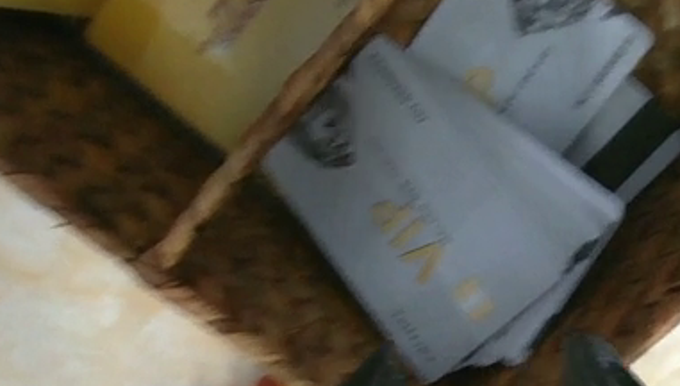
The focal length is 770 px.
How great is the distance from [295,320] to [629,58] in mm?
119

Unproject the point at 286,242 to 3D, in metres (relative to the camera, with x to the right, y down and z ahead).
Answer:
(-0.015, 0.015, 0.231)

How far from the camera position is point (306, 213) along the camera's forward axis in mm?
225

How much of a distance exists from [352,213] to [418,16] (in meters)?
0.059

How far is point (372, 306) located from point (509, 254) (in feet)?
0.139

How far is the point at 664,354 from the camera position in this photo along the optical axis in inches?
9.67

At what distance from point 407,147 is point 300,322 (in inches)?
2.12

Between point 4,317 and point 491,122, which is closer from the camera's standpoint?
point 491,122

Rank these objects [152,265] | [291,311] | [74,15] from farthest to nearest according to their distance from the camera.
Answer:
[74,15], [291,311], [152,265]

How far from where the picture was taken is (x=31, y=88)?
8.22 inches

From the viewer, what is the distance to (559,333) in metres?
0.201

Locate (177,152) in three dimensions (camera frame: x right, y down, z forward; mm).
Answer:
(-46, -11, 240)

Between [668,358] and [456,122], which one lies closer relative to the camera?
[456,122]

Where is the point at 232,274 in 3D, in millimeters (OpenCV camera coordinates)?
(-25, 20, 198)

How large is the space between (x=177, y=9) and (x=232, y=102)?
2.9 cm

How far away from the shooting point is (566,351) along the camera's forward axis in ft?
0.492

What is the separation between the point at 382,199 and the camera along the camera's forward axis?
8.41 inches

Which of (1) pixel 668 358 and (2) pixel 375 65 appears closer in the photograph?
(2) pixel 375 65

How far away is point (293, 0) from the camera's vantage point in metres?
0.226

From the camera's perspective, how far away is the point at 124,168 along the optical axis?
8.28 inches

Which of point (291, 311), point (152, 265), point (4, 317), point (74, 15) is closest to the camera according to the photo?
point (152, 265)

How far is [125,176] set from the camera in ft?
0.682

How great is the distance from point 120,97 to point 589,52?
136 mm
